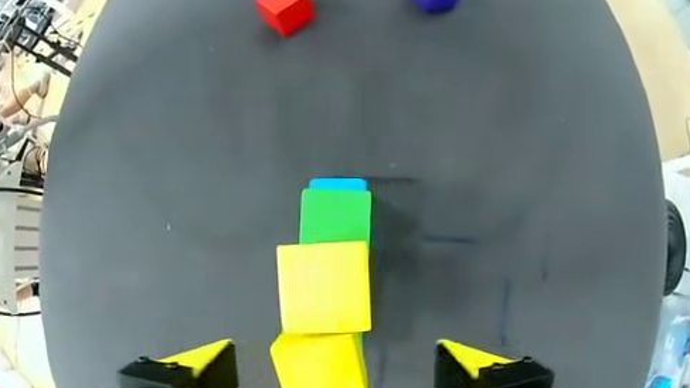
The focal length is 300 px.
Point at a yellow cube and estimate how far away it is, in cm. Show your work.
Pixel: (323, 278)
Endpoints: (279, 291), (369, 286)
Apparent size = √((369 - 279)² + (291 - 286)²) = 90 px
Actual size ≈ 3.0 cm
Depth = focal length × actual size / apparent size = 300 × 3.0 / 90 = 10.0 cm
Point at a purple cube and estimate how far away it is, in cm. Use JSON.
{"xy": [439, 0], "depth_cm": 17.1}
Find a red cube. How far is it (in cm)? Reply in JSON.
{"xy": [285, 4], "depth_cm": 16.4}
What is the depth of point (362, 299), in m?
0.10
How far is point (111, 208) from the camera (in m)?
0.20
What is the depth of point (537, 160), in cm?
17.9
